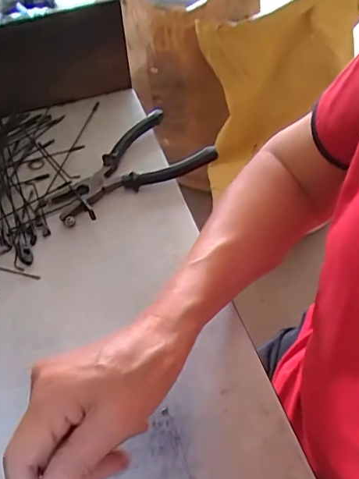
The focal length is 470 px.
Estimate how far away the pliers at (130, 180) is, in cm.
49.8
